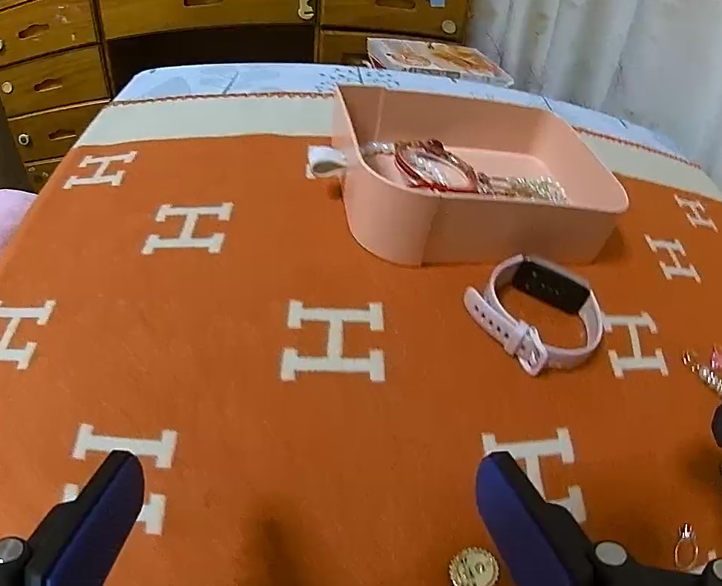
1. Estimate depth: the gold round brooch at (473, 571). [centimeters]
Approximately 14.6 centimeters.
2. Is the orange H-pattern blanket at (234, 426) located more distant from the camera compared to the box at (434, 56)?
No.
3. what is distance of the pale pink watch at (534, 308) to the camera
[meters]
Approximately 0.240 meters.
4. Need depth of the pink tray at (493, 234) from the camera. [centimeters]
Approximately 24.0 centimeters.
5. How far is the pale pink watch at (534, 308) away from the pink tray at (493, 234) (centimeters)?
Approximately 4.6 centimeters.
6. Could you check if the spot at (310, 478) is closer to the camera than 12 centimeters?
No.
